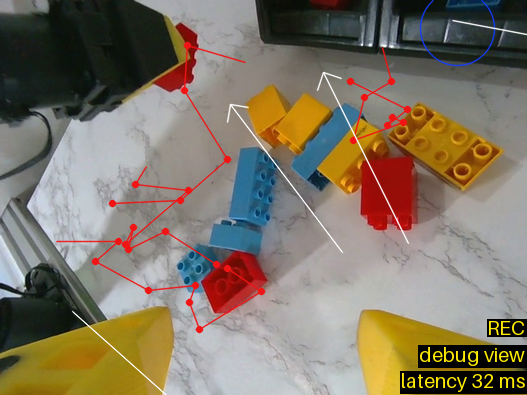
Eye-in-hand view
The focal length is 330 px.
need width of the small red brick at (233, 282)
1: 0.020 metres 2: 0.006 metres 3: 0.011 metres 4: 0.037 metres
4
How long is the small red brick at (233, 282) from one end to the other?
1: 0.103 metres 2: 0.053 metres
2
